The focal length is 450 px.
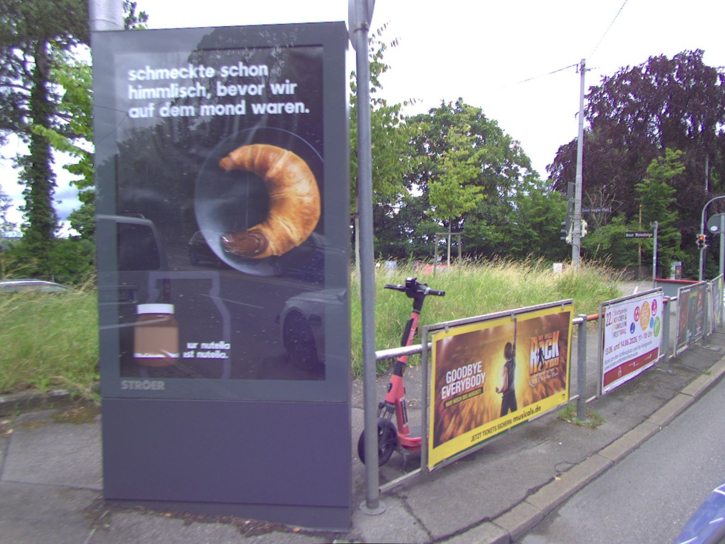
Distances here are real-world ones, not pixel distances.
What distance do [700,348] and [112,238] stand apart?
837 cm

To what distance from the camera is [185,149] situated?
7.96 ft

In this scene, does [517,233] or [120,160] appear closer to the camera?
[120,160]

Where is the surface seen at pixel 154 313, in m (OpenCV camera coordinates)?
(-1.15, 0.22, 2.50)

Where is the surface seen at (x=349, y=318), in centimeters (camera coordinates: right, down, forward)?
(-16, 56, 569)

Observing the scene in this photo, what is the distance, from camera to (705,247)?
2919 centimetres

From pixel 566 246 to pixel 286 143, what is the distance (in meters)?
33.7

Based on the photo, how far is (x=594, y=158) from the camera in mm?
34685

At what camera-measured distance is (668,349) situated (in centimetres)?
685

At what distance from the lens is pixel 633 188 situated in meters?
38.8

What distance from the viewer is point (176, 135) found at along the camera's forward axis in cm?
244

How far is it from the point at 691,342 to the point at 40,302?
8.78 meters

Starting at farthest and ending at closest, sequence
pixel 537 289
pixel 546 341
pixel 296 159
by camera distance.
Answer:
1. pixel 537 289
2. pixel 546 341
3. pixel 296 159

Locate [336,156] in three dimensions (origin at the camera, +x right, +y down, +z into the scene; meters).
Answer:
(-0.13, -0.59, 2.38)

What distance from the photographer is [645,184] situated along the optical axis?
34592 mm

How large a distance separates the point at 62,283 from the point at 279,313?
2.47m

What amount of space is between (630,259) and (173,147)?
3465 centimetres

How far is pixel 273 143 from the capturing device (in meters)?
2.40

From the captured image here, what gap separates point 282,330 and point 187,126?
3176 millimetres

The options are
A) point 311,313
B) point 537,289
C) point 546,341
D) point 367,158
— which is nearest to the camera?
point 367,158

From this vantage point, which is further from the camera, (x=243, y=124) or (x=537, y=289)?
(x=537, y=289)

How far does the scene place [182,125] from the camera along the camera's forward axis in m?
2.42

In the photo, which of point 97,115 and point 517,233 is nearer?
point 97,115
